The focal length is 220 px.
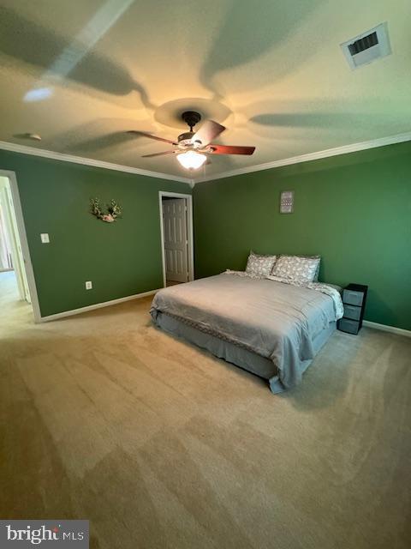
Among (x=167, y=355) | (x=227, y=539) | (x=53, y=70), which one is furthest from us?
(x=167, y=355)

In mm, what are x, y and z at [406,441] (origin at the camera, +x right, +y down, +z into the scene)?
(1338, 1110, 1477)

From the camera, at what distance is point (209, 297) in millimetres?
2600

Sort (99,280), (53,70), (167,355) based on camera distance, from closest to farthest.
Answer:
(53,70)
(167,355)
(99,280)

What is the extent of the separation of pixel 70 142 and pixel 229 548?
12.3 feet

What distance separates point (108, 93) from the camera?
5.51ft

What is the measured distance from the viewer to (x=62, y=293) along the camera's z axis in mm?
3439

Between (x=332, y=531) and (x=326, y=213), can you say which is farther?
(x=326, y=213)

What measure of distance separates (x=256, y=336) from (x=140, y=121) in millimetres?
2300

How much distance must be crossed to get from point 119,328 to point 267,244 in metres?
2.77

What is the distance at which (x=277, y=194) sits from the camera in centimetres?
369

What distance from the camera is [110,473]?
1.31 meters

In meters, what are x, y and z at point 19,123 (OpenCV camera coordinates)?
(-1.83, -1.48, 2.17)

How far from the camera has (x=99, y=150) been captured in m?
3.00

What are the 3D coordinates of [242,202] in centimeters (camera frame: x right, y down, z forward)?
(70, -135, 414)

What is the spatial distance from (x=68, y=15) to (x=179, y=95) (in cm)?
78

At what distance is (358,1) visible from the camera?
3.40ft

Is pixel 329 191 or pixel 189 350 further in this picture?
pixel 329 191

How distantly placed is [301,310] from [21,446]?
7.96 ft

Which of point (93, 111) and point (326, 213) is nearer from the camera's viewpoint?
point (93, 111)

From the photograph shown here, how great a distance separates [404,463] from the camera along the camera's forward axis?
1.34 metres

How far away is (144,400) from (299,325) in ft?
4.86

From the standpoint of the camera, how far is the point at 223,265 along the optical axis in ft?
15.4
